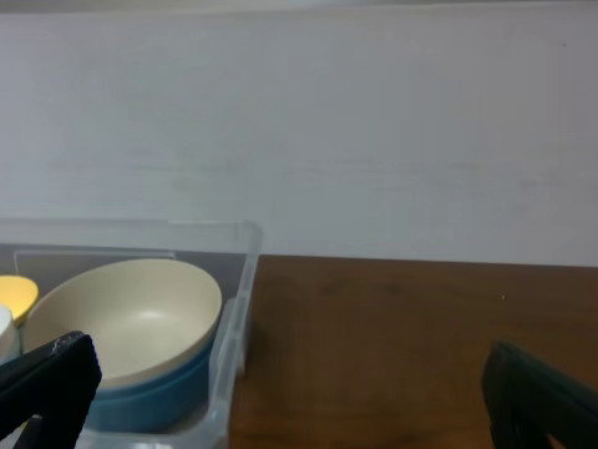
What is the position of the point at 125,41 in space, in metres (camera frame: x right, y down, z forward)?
(-0.233, -0.245, 0.529)

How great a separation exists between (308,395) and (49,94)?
536 millimetres

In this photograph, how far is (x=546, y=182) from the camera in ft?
1.875

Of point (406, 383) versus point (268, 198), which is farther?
point (268, 198)

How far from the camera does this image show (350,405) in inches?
14.98

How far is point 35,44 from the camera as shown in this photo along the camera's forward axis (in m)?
0.536

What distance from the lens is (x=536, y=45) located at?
50.8 centimetres

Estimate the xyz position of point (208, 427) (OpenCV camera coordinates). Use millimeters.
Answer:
(-46, 103, 203)

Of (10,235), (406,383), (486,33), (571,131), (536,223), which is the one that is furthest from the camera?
(536,223)

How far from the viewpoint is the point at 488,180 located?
57.4cm

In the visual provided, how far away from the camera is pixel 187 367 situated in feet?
1.021

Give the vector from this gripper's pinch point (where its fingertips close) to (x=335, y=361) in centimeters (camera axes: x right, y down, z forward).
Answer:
(4.3, 11.1, 33.9)

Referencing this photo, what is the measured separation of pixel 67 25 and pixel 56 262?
1.050 ft

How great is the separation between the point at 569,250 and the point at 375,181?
1.008 feet

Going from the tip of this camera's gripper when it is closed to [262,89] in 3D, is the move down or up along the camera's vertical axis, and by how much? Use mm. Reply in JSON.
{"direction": "up", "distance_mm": 217}

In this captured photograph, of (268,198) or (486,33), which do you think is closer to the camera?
(486,33)

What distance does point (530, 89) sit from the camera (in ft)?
1.728

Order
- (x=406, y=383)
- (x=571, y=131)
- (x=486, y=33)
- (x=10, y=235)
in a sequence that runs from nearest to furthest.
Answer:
(x=406, y=383)
(x=10, y=235)
(x=486, y=33)
(x=571, y=131)

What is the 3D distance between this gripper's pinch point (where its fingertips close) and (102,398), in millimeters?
251

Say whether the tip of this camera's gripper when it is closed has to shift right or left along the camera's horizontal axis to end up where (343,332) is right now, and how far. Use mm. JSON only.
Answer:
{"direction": "right", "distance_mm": 55}

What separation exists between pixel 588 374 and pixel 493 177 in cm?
26.8

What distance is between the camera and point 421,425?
36.0cm

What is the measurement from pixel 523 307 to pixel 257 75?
0.458 metres

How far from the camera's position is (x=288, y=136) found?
56.5cm

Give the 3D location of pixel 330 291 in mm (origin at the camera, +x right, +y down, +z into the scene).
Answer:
(43, 90, 552)

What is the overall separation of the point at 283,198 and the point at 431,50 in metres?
0.278

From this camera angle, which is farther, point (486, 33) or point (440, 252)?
point (440, 252)
